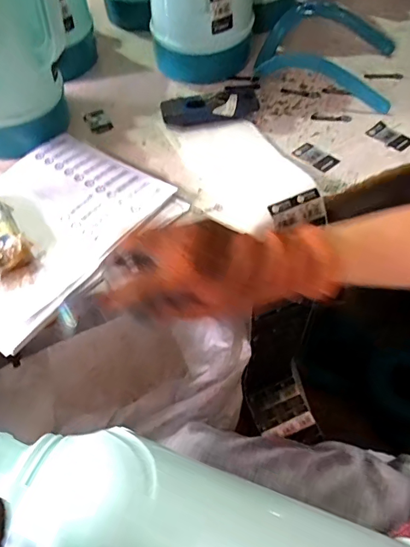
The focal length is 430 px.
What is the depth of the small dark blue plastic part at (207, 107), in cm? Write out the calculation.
Edge pixels: (161, 115), (258, 100)
True size: about 13.7 cm
Size in pixels = sqrt((258 - 161)^2 + (115 - 100)^2) = 98 px
Distance from the camera = focal length * true size / size in pixels = 430 * 13.7 / 98 = 60.1 cm
